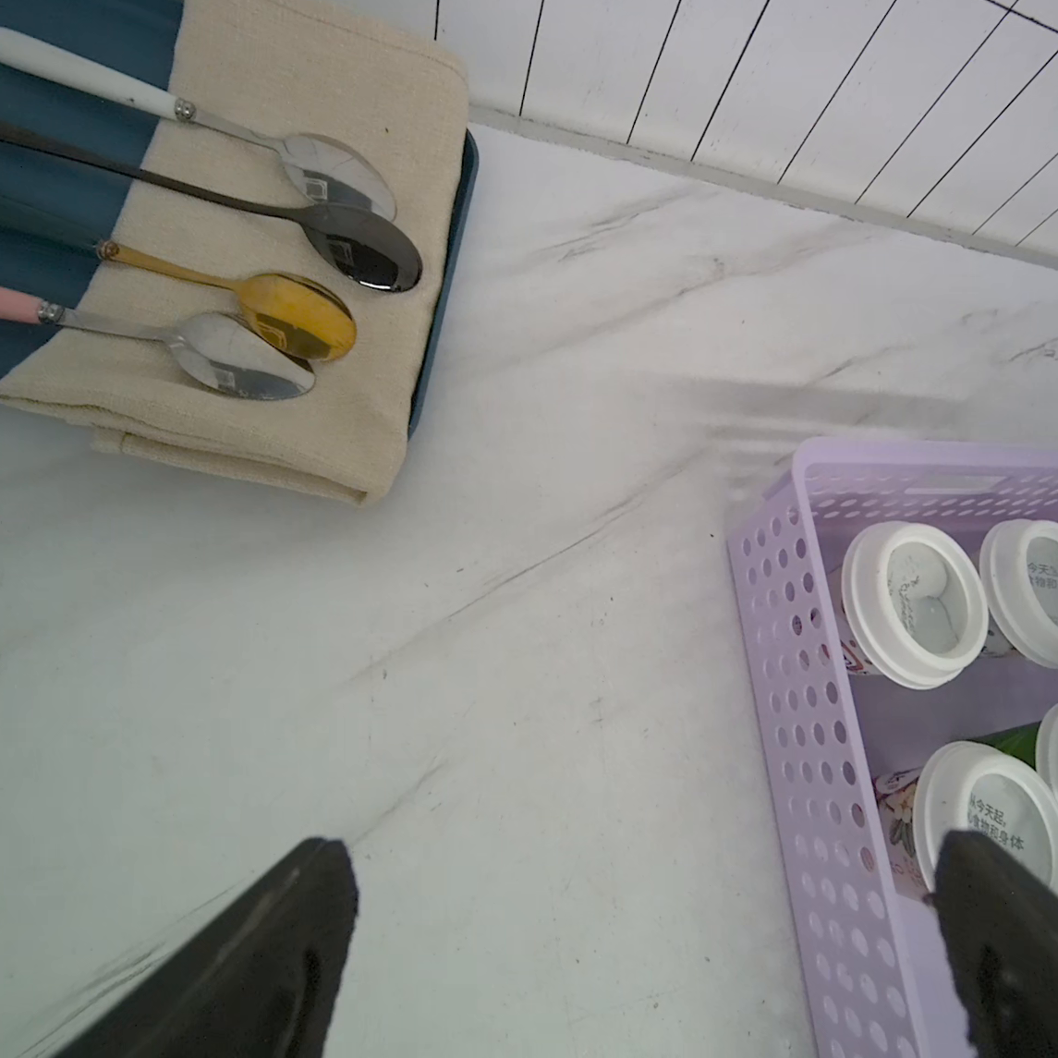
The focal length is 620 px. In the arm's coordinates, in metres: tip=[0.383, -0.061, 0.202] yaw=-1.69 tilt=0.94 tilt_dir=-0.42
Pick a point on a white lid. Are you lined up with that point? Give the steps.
White lid: pixel (912, 589)
Spot straight below the gripper: (452, 817)
Offset right in the image ≈ 0.195 m
Offset up in the image ≈ 0.091 m
Image right, in the arm's axes = (cos(yaw), sin(yaw)) = (cos(-1.69), sin(-1.69)) = (-0.119, -0.993)
Image up, in the arm's axes = (-sin(yaw), cos(yaw)) = (0.993, -0.119)
Move = offset right × image right + offset up × image up = 0.195 × (-0.119, -0.993) + 0.091 × (0.993, -0.119) = (0.067, -0.204) m
Target = tip + move = (0.383, -0.061) + (0.067, -0.204) = (0.450, -0.265) m
Distance to move = √(0.067² + (-0.204)²) = 0.215 m
Lined up (within 0.02 m)? 0.215 ≥ 0.02, so no
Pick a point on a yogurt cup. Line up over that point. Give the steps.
Yogurt cup: pixel (979, 790)
Spot straight below the gripper: (452, 817)
Offset right in the image ≈ 0.204 m
Offset up in the image ≈ 0.008 m
Image right, in the arm's axes = (cos(yaw), sin(yaw)) = (cos(-1.69), sin(-1.69)) = (-0.119, -0.993)
Image up, in the arm's axes = (-sin(yaw), cos(yaw)) = (0.993, -0.119)
Move = offset right × image right + offset up × image up = 0.204 × (-0.119, -0.993) + 0.008 × (0.993, -0.119) = (-0.016, -0.204) m
Target = tip + move = (0.383, -0.061) + (-0.016, -0.204) = (0.367, -0.265) m
Distance to move = √((-0.016)² + (-0.204)²) = 0.205 m
Lined up before moving (within 0.02 m)? 0.205 ≥ 0.02, so no
